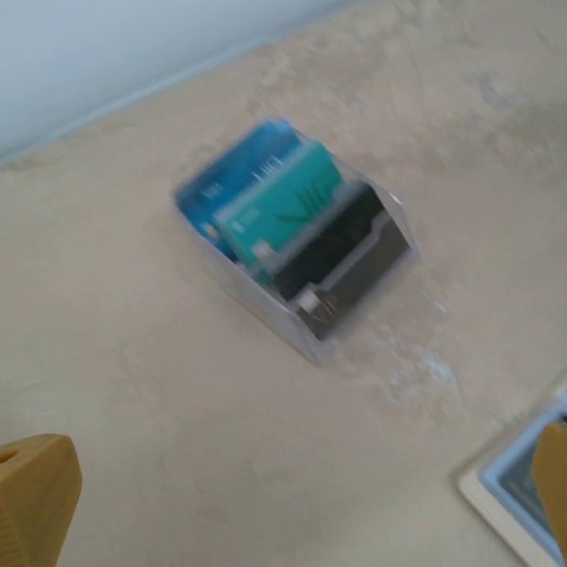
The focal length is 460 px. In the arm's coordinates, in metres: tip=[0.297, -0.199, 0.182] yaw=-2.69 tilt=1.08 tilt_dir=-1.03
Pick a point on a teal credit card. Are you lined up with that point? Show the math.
Teal credit card: at (267, 215)
Where the gripper would land if it went straight down: (355, 540)
Offset right in the picture ≈ -0.038 m
Offset up in the picture ≈ 0.171 m
Picture right, in the arm's axes = (cos(yaw), sin(yaw)) = (cos(-2.69), sin(-2.69)) = (-0.900, -0.436)
Picture up, in the arm's axes = (-sin(yaw), cos(yaw)) = (0.436, -0.900)
Move = offset right * picture right + offset up * picture up = -0.038 * (-0.900, -0.436) + 0.171 * (0.436, -0.900) = (0.109, -0.137) m
Target = tip + move = (0.297, -0.199) + (0.109, -0.137) = (0.406, -0.336) m
Distance to move = sqrt(0.109^2 + (-0.137)^2) = 0.175 m
Lined up (within 0.02 m)? 0.175 >= 0.02, so no
